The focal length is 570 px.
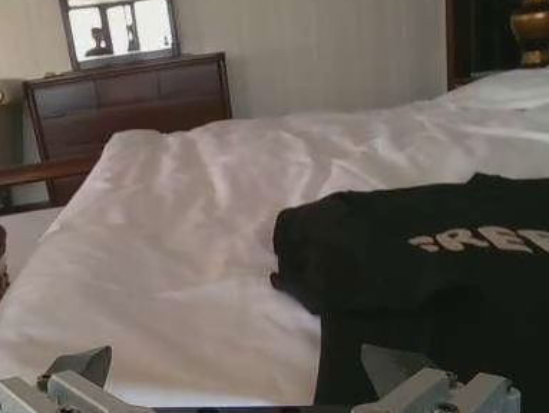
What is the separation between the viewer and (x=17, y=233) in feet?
4.80

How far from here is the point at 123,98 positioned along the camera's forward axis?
309.0cm

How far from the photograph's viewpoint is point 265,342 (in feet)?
1.35

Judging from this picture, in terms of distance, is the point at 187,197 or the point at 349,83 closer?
the point at 187,197

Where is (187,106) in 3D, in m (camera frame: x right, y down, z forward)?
(-0.498, -0.560, 3.176)

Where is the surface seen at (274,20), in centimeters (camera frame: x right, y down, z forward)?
(-1.0, -117.1, 364.1)

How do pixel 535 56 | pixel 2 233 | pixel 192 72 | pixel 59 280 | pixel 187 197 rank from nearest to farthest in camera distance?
pixel 59 280
pixel 2 233
pixel 187 197
pixel 535 56
pixel 192 72

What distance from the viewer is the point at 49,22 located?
3.33 metres

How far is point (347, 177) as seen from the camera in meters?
0.86

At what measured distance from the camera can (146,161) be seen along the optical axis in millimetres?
1218

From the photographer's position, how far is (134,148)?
4.645ft

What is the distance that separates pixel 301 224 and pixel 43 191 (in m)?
3.15

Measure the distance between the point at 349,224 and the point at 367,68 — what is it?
11.291 feet

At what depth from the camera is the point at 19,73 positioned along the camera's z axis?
3.35 m

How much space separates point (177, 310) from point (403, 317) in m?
0.18

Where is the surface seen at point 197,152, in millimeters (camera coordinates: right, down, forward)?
(-180, -123, 1293)

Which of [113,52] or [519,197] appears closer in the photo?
[519,197]

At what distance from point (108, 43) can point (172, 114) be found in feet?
2.31

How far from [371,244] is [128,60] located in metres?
3.25

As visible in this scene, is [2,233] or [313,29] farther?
[313,29]

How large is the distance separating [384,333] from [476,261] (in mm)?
146

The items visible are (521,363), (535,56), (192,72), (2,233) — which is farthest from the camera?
(192,72)

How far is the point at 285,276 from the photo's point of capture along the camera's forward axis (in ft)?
1.63
